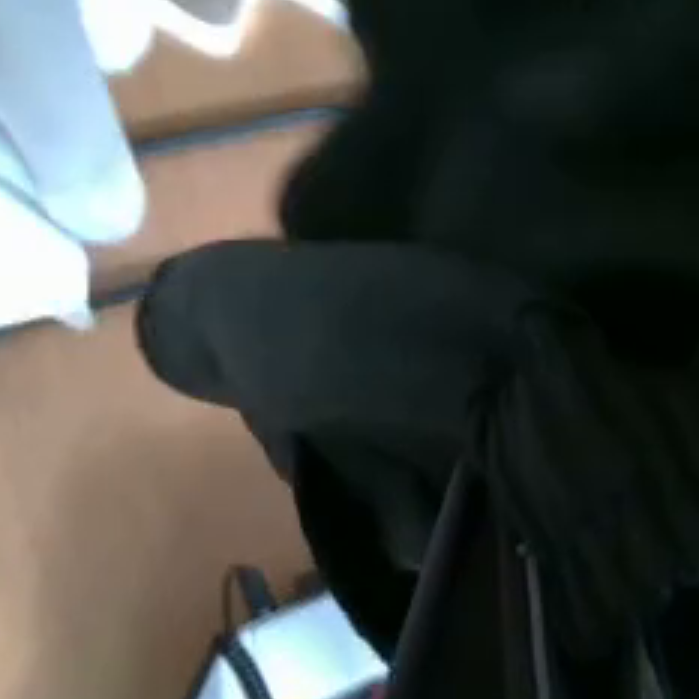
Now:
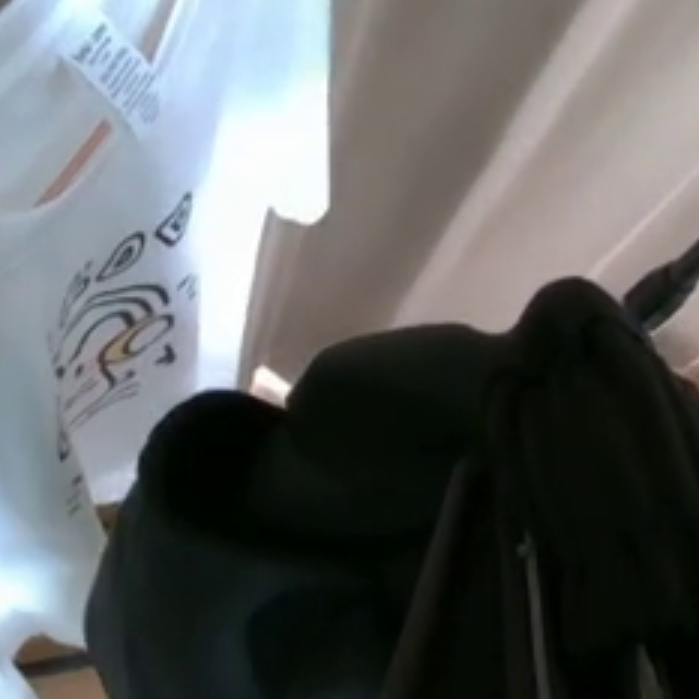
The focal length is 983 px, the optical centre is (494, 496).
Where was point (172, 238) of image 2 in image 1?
out of view
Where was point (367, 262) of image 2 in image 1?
out of view
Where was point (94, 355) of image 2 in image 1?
out of view
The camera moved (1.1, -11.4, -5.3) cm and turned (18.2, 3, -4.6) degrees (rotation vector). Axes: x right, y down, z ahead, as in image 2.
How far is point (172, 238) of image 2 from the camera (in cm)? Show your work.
In image 1: out of view, so can't triangulate
Depth ~ 53.7 cm
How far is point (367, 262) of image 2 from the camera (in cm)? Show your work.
In image 1: out of view, so can't triangulate
Depth ~ 101.4 cm
